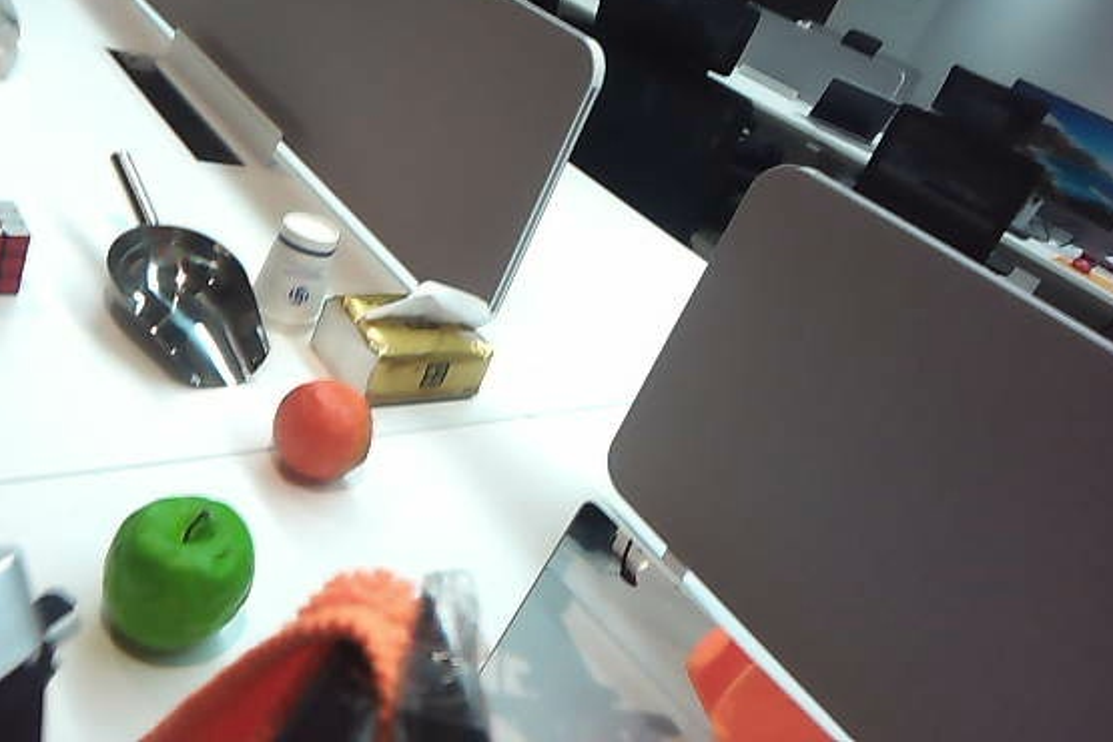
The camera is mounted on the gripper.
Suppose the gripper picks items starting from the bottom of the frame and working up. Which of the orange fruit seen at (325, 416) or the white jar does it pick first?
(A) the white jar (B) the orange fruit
(B) the orange fruit
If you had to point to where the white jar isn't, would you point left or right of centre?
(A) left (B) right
(B) right
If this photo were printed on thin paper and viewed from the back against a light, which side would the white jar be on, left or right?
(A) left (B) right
(B) right
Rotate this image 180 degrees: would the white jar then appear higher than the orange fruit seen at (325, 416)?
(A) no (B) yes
(A) no
